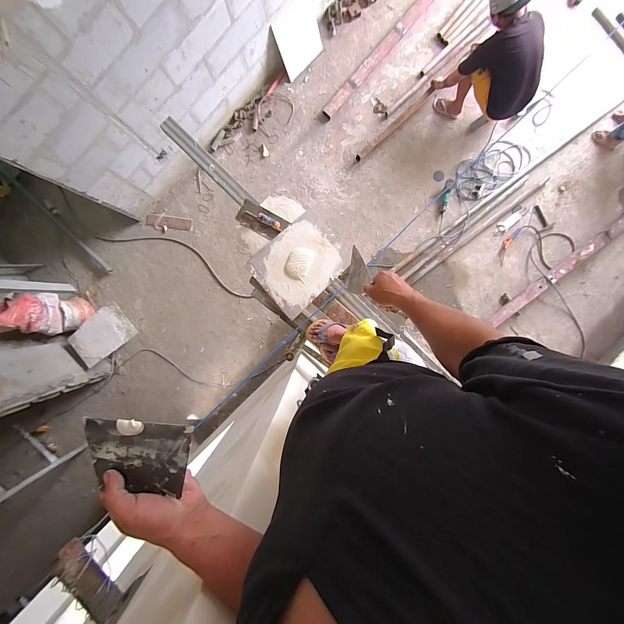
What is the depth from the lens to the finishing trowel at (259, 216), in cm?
134.8
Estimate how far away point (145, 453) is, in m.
0.343
